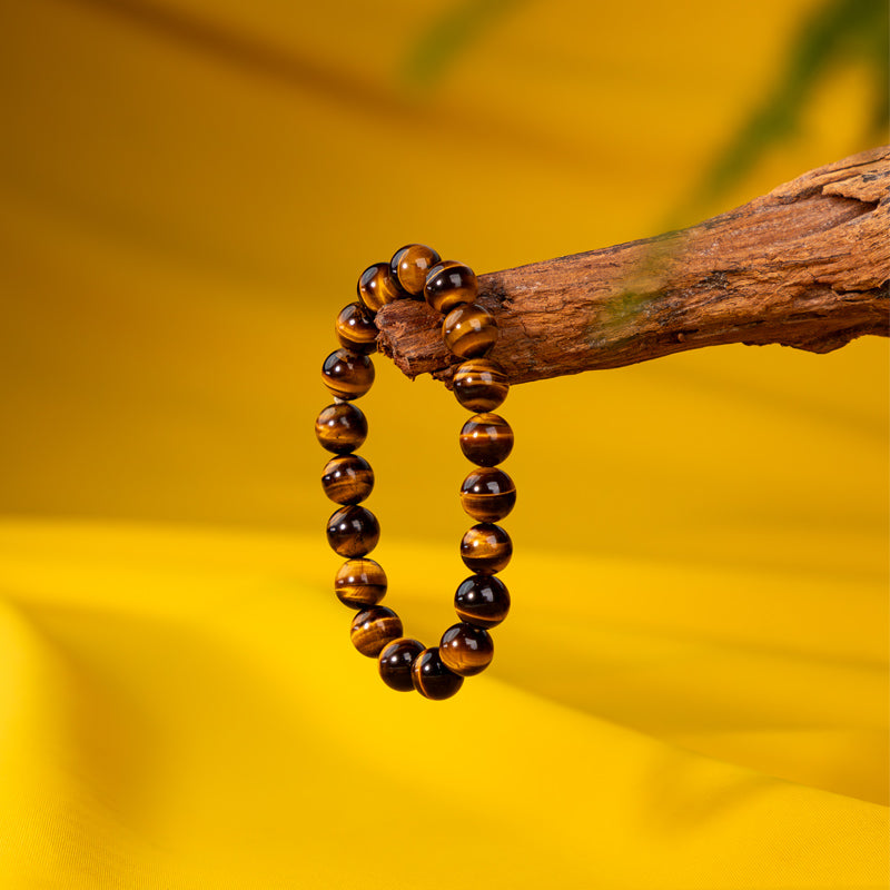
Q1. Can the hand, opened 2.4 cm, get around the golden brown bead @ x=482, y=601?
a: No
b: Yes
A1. b

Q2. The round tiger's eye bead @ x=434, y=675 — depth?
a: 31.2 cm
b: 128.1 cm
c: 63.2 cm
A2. a

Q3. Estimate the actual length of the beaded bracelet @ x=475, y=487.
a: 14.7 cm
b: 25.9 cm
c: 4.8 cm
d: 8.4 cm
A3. d

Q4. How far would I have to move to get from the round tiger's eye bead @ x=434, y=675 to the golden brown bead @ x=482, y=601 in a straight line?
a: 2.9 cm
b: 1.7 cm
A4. b

